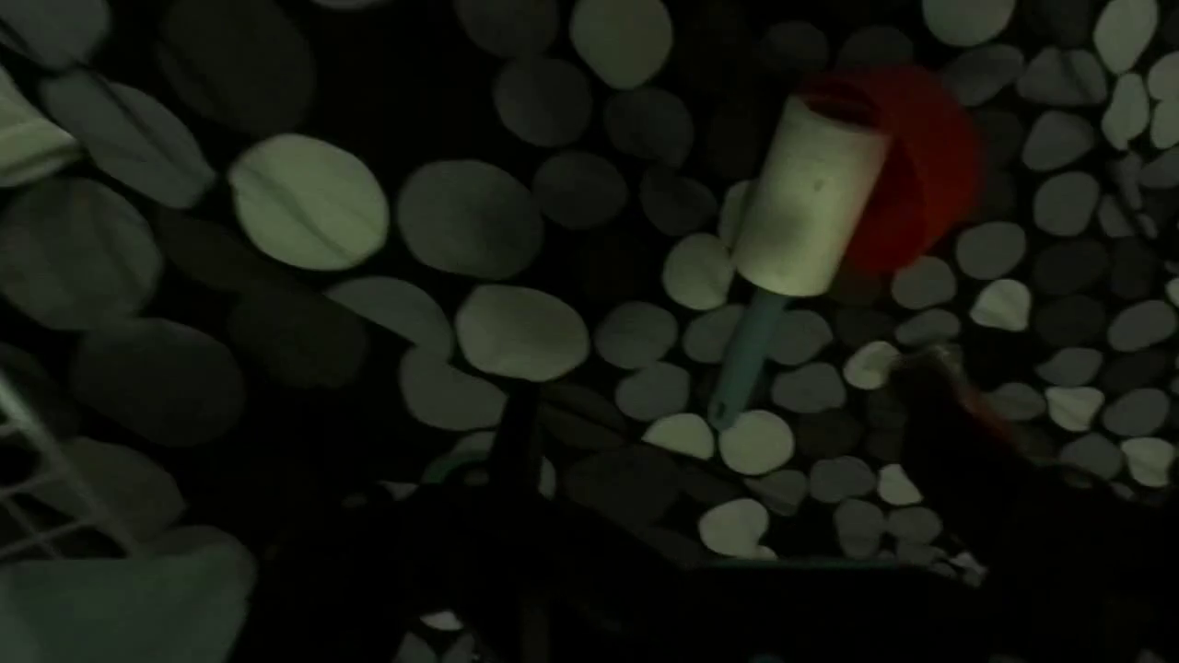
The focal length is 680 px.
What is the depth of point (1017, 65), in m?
0.38
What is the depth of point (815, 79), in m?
0.37
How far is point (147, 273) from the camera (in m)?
0.41
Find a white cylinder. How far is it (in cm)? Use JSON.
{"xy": [824, 162], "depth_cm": 35.3}
